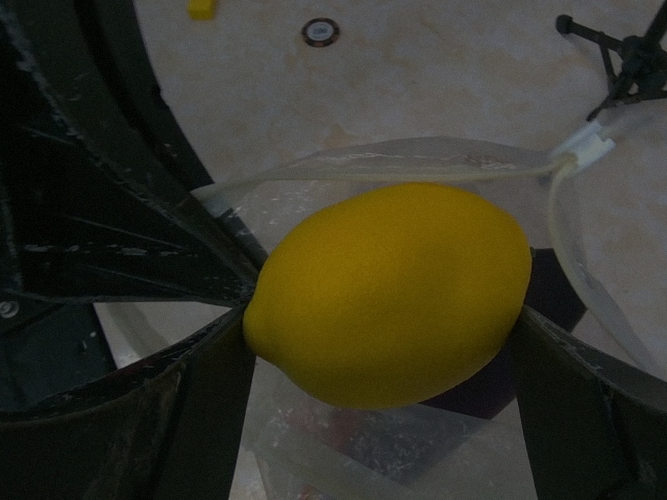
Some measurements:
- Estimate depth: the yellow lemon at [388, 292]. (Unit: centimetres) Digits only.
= 11.3
